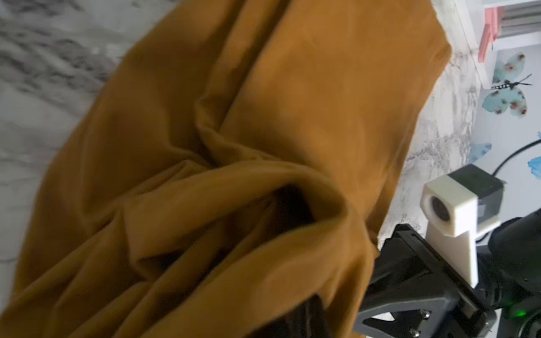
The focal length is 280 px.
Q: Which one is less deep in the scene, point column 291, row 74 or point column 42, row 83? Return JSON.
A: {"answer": "point column 42, row 83"}
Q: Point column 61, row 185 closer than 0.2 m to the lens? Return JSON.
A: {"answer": true}
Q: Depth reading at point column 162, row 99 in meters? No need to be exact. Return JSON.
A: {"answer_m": 0.12}
